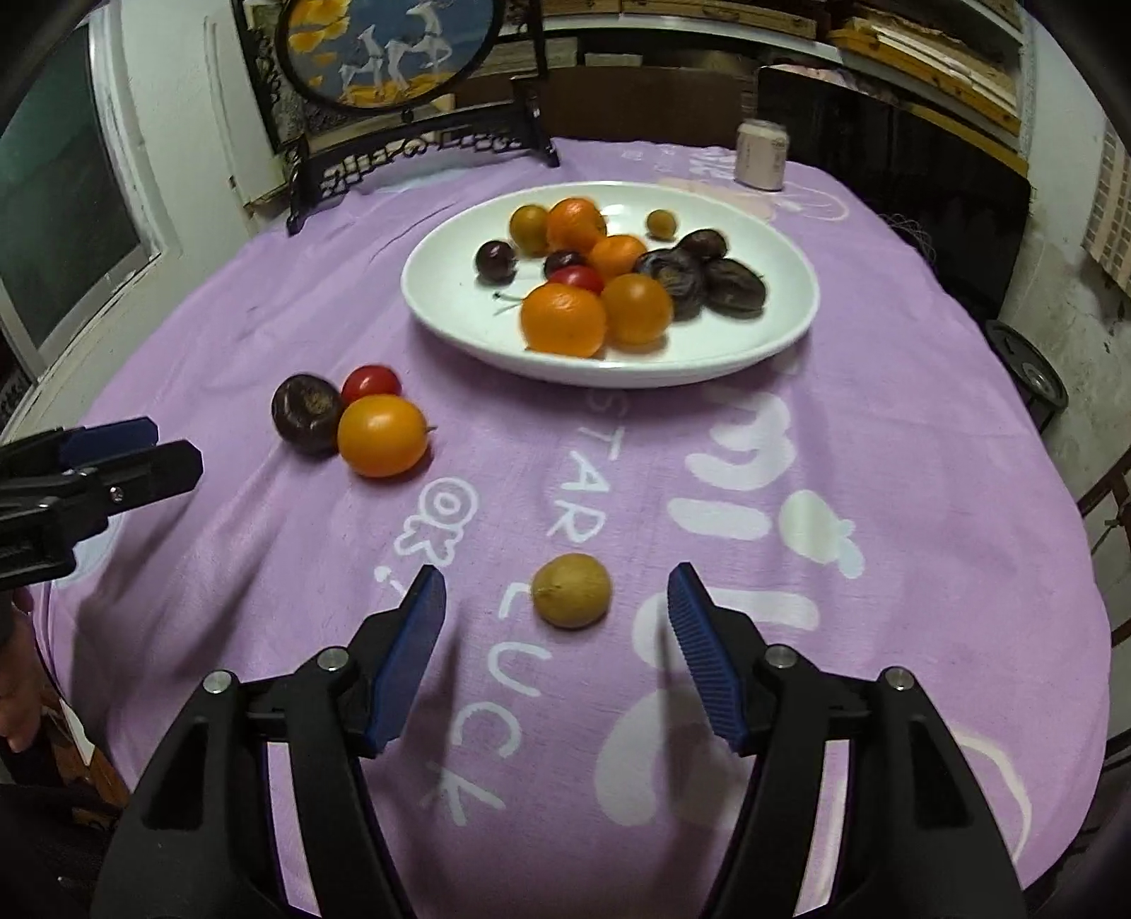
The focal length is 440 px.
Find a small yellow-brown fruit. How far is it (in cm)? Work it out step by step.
Location: (572, 591)
Edge pixels: (533, 604), (612, 579)
Apparent size = √((612 − 533)² + (604 − 579)²) = 83 px
Real size ≈ 2.6 cm
Depth = focal length × real size / apparent size = 440 × 2.6 / 83 = 13.8 cm
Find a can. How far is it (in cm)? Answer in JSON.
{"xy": [761, 153], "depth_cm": 37.8}
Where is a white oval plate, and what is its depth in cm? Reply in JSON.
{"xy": [453, 310], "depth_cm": 24.1}
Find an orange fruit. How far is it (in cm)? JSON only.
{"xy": [383, 437], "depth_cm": 16.5}
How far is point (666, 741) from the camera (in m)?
0.112
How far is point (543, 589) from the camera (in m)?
0.130
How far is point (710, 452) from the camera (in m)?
0.180
